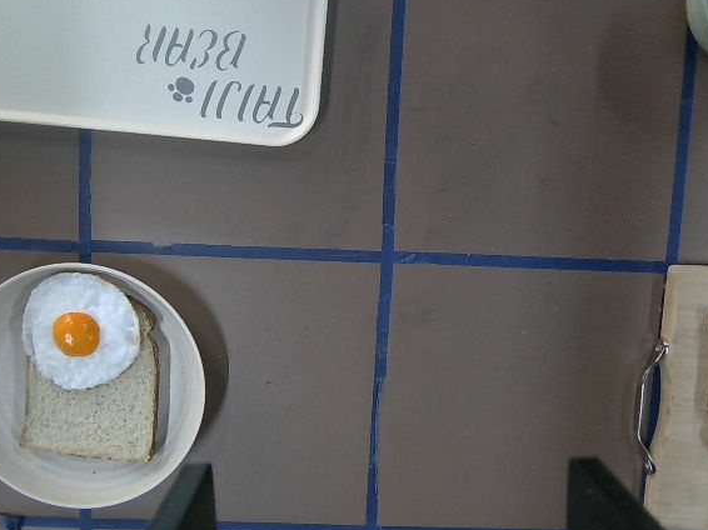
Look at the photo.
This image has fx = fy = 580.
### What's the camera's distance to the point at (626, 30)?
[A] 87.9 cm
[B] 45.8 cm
B

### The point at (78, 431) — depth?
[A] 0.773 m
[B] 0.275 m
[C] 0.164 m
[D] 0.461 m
D

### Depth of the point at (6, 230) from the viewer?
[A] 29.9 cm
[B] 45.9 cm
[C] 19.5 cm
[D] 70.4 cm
B

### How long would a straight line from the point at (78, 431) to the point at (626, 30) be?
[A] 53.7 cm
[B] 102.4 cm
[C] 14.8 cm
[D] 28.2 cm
A

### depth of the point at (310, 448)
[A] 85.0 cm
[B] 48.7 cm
B

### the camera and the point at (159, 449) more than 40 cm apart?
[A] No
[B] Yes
B

